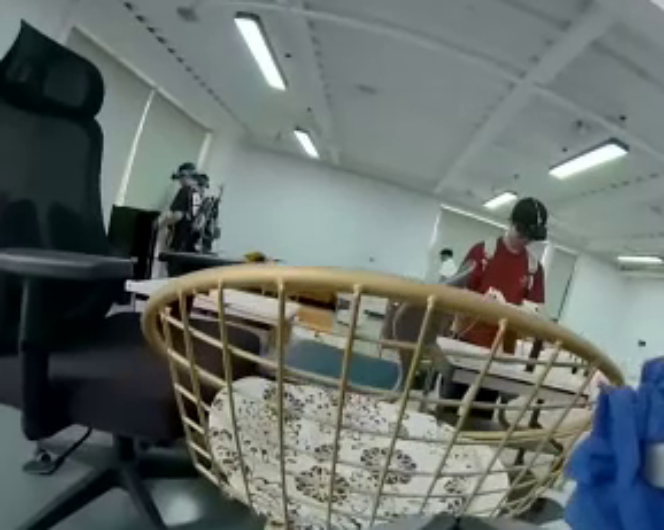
Could you work out the distance between the surface at <522, 219> and the surface at <660, 485>? I need it in m. A rough figure will do. Leave out the unit.

1.7

Do you think the surface at <522, 219> or the surface at <660, 485> is closer to the camera?

surface at <660, 485>

which of the surface at <412, 450> and the surface at <417, 304> does the camera see from farther away

surface at <412, 450>

I want to know how far the surface at <635, 76> is from the camera. I need it in m. A rough figure will do. Leave out the unit.

1.8

Say the depth of the surface at <655, 333>. I need it in m. A rough figure will do. Leave out the unit.

3.5

2m — is the surface at <513, 141> closer than that to the camera?

no

What is the distance between the surface at <412, 450> and the surface at <655, 333>, measured point to point? I need it in m. A rough figure will do. Leave out the unit.

5.3

